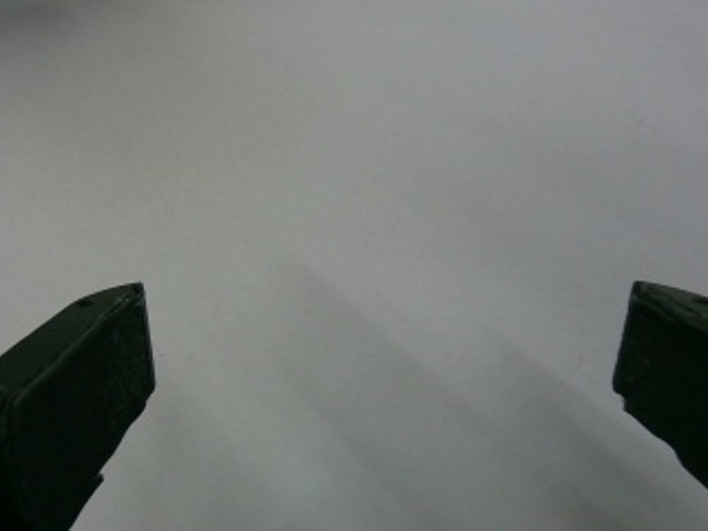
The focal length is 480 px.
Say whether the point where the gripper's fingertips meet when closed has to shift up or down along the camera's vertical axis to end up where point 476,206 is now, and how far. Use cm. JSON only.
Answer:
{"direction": "up", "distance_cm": 2.5}

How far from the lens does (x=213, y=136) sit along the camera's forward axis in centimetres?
18.3

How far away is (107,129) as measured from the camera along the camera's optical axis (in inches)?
7.60

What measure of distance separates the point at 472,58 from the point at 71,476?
18.4 cm

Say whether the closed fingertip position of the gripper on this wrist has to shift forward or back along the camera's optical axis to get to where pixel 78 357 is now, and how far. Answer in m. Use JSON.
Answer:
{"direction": "back", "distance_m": 0.045}

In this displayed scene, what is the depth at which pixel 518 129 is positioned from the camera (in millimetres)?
167

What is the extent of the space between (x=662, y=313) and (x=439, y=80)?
0.13 m

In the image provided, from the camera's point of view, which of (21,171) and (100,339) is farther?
(21,171)

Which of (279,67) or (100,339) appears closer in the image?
(100,339)

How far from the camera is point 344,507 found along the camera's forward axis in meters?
0.12

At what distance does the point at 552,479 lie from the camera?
114 mm

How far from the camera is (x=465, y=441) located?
0.12m

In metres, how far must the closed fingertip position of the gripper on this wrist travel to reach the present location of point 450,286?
0.04

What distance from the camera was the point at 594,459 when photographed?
0.377ft

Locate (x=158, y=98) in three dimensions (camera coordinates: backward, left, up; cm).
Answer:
(-19.9, 8.3, 7.0)

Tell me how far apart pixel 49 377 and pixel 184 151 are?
5.34 inches

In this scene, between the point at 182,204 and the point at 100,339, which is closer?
the point at 100,339

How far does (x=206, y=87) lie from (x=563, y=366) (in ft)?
0.56

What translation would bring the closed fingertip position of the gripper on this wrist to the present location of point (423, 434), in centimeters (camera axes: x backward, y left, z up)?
(-0.9, -1.3, -3.6)

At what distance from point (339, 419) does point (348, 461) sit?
0.035 feet

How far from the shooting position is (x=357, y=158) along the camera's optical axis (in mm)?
169

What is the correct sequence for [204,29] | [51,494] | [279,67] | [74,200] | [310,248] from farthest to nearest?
1. [204,29]
2. [279,67]
3. [74,200]
4. [310,248]
5. [51,494]

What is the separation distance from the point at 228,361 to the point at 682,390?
107mm

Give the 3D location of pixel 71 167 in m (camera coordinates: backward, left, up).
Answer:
(-0.185, 0.111, 0.039)

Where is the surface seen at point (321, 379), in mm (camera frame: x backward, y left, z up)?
(-132, 9, -31)

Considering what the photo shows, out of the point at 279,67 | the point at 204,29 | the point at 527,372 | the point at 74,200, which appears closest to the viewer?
the point at 527,372

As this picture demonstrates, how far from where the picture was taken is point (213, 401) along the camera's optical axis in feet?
0.43
